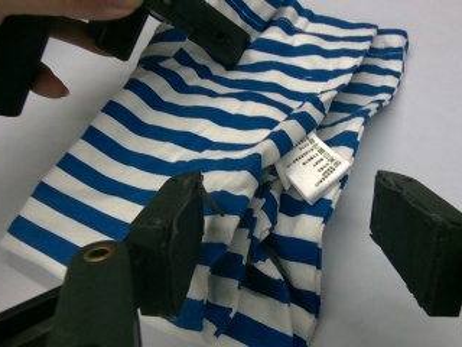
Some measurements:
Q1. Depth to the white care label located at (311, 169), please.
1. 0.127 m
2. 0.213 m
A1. 1. 0.127 m

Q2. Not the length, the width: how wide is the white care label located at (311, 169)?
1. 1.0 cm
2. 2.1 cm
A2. 2. 2.1 cm

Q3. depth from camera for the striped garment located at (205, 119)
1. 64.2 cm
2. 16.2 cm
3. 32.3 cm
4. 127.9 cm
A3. 2. 16.2 cm

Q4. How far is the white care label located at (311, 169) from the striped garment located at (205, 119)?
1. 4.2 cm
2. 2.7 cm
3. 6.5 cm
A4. 3. 6.5 cm

